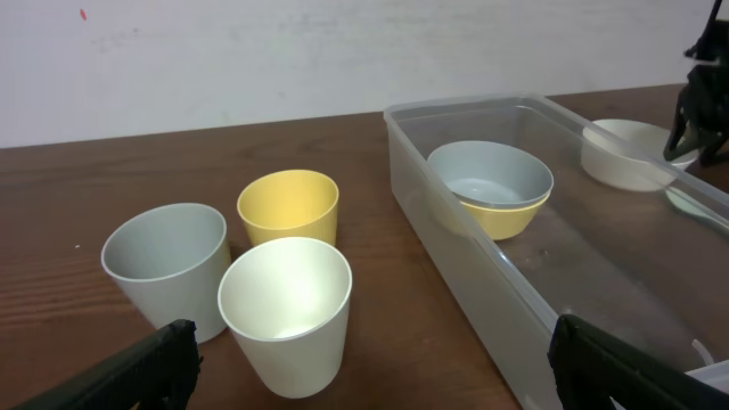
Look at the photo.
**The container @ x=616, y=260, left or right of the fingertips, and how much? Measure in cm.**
right 23.1

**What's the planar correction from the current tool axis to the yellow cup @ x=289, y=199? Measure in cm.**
left 6.6, down 6.2

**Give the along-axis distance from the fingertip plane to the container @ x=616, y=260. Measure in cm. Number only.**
21.2

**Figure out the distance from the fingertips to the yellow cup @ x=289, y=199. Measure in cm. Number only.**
23.4

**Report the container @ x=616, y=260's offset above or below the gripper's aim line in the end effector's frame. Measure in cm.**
down 12.2

